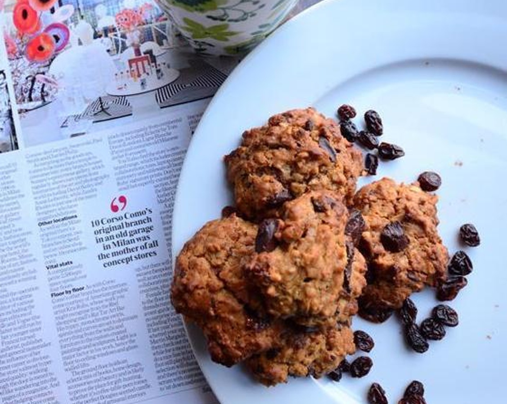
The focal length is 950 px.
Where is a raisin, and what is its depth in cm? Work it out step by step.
Pixel: (355, 225)
Opposite edges: (354, 244), (356, 209)
Span in the image = sqrt((356 - 354)**2 + (244 - 209)**2) = 35 px
True span ~ 1.6 cm
Distance = focal length * true span / span in the image = 950 * 1.6 / 35 = 43.4 cm
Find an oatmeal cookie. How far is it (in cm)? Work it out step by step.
Pixel: (222, 291)
Opposite edges: (206, 224), (239, 360)
Span in the image = sqrt((239 - 206)**2 + (360 - 224)**2) = 140 px
True span ~ 6.1 cm
Distance = focal length * true span / span in the image = 950 * 6.1 / 140 = 41.4 cm
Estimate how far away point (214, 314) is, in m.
0.413
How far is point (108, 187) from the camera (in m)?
0.485
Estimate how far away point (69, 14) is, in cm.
50.0
